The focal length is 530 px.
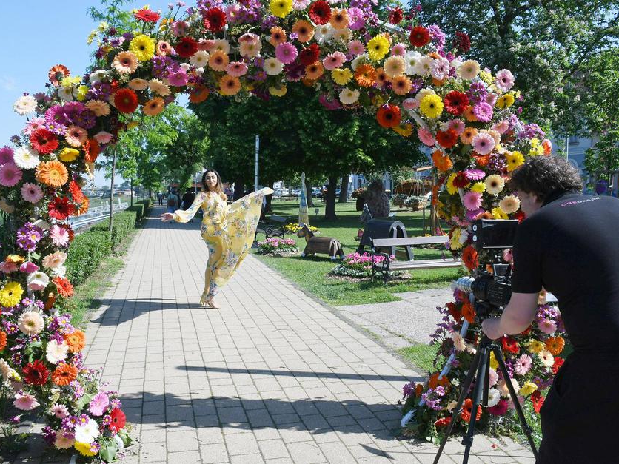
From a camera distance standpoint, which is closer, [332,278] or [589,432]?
[589,432]

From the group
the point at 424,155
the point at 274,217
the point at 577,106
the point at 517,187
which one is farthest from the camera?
the point at 424,155

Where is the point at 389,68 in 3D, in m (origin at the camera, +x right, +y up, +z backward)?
(0.61, 1.25, -4.06)

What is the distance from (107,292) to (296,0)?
7.06 m

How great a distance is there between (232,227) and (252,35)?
14.8ft

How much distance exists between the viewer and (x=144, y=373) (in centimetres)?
528

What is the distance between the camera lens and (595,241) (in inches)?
83.3

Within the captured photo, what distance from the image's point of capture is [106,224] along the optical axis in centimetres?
1632

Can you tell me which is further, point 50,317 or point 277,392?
point 277,392

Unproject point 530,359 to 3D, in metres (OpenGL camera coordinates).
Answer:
(1.68, -0.97, -4.06)

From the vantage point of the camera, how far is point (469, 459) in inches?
144

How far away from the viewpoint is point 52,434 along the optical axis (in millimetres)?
3545

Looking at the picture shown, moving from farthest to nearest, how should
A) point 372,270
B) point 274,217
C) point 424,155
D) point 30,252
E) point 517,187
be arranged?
point 424,155 > point 274,217 > point 372,270 > point 30,252 > point 517,187

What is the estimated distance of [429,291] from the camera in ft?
31.6

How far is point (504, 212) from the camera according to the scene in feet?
12.9

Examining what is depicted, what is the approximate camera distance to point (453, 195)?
4.27 meters

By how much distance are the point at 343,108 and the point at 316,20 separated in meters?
0.96

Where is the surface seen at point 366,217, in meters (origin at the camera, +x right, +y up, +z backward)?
(1.63, 0.43, -15.25)

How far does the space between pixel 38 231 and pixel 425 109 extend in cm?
291

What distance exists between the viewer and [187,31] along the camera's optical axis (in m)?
3.97

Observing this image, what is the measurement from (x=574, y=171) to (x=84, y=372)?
3389 millimetres

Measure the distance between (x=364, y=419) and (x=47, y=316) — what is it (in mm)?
2531

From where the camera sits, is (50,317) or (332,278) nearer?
(50,317)
